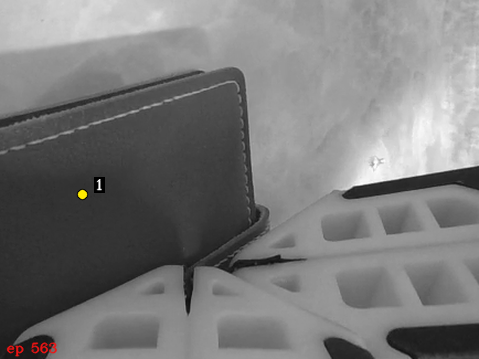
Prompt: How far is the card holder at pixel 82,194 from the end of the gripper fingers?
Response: About 3.4 centimetres.

